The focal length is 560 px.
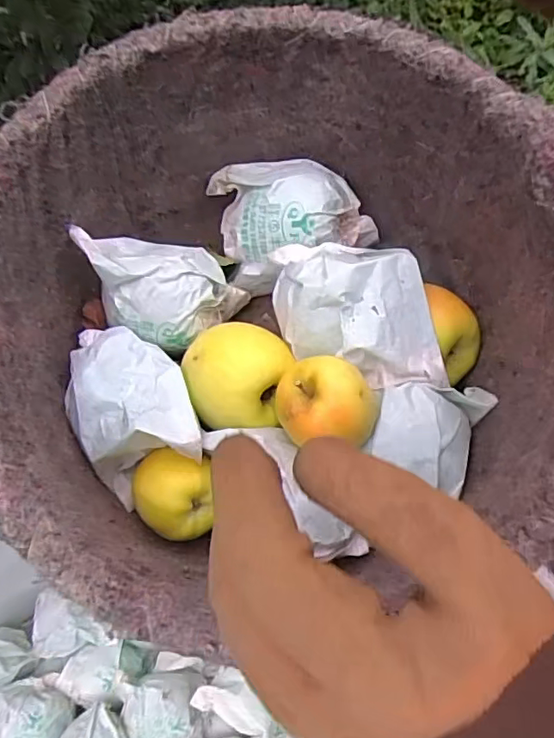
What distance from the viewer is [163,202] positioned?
1.586ft

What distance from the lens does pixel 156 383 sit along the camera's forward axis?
389 mm

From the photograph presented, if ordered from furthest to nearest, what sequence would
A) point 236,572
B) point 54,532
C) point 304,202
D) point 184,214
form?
point 184,214
point 304,202
point 54,532
point 236,572

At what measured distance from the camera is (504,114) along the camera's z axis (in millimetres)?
343

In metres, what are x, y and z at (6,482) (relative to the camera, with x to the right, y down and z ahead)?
(-0.128, 0.053, 0.266)

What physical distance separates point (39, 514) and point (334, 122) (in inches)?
14.02

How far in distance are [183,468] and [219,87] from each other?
0.924 ft

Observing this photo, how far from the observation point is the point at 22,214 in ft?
1.19

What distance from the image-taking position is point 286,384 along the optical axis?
0.37 m

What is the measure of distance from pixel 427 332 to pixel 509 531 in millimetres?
177

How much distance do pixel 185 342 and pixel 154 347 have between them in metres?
0.03

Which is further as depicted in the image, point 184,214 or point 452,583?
point 184,214

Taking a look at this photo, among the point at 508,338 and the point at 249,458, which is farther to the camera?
the point at 508,338

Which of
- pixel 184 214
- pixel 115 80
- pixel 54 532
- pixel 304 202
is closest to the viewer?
pixel 54 532

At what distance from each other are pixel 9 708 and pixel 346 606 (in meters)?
0.74

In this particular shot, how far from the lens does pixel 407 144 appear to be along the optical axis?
429 mm

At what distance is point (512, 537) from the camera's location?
0.26 meters

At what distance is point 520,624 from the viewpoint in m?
0.16

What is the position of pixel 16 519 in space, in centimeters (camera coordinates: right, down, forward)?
(-12.0, 6.9, 25.9)

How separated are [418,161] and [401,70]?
2.87 inches

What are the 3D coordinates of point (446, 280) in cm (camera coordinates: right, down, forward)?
(14.2, -7.4, 47.1)

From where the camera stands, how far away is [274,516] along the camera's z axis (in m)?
0.16

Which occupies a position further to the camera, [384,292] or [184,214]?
[184,214]
